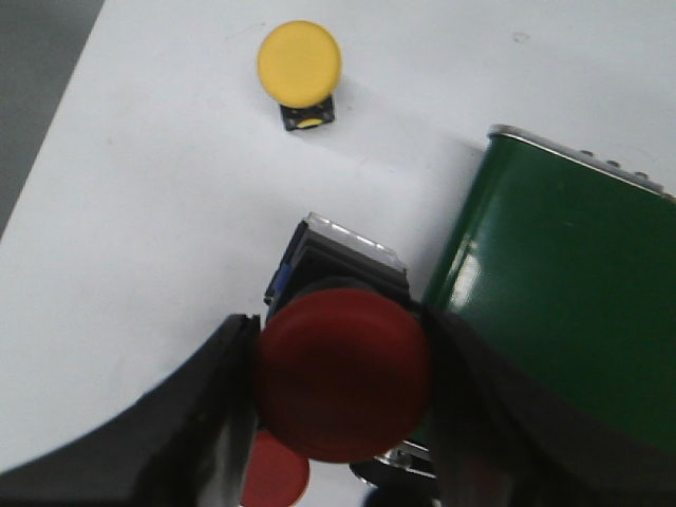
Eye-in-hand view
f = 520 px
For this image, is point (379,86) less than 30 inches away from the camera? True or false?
True.
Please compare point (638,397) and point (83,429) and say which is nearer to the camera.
Point (638,397).
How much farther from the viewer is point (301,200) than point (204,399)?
9.0 inches.
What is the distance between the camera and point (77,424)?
12.2 inches.
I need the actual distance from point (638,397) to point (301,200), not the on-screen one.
7.9 inches.
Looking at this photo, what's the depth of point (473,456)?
3.5 inches.
